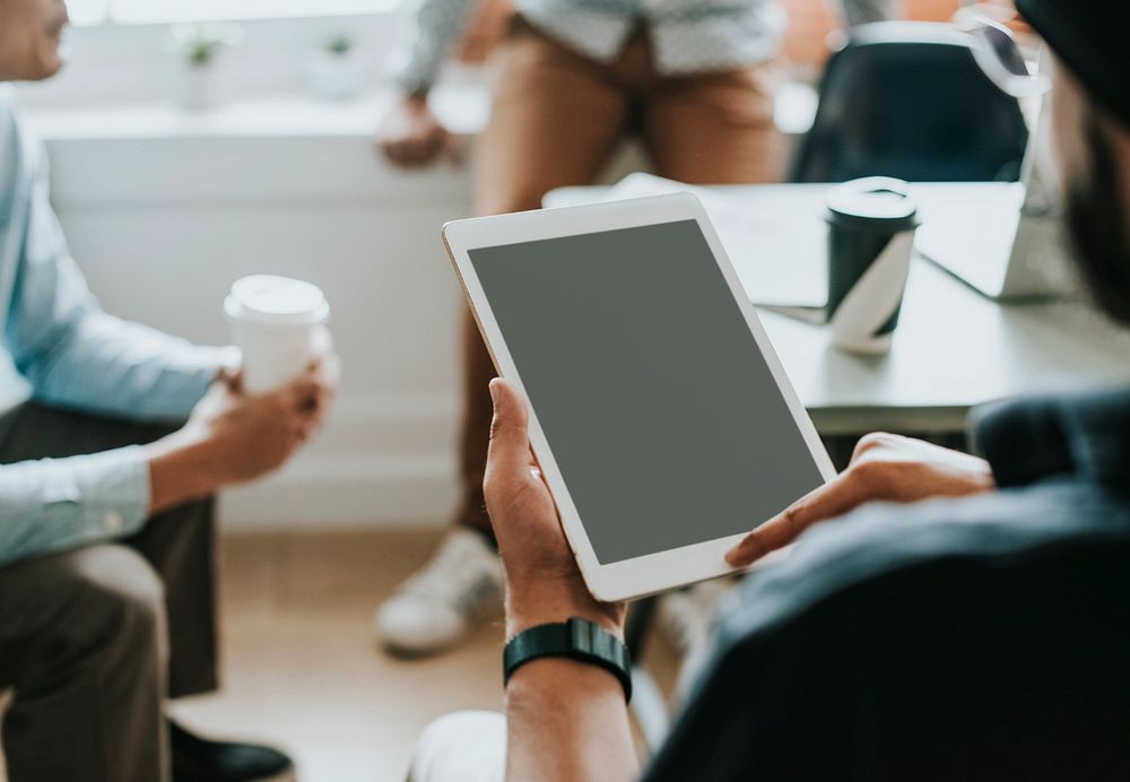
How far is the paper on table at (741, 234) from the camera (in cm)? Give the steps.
Endpoints: (606, 193), (821, 209)
True size ≈ 22.6 cm
Apparent size = √((821 - 606)² + (209 - 193)²) = 216 px
Focal length ≈ 1130 px
Depth = focal length × true size / apparent size = 1130 × 22.6 / 216 = 118.2 cm
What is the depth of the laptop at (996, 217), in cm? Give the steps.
Endpoints: (1033, 110), (1033, 301)
True size ≈ 19.0 cm
Apparent size = 301 - 110 = 191 px
Depth = focal length × true size / apparent size = 1130 × 19.0 / 191 = 112.4 cm
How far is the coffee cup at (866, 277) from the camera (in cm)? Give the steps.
Endpoints: (871, 177), (871, 355)
True size ≈ 15.5 cm
Apparent size = 355 - 177 = 178 px
Depth = focal length × true size / apparent size = 1130 × 15.5 / 178 = 98.4 cm
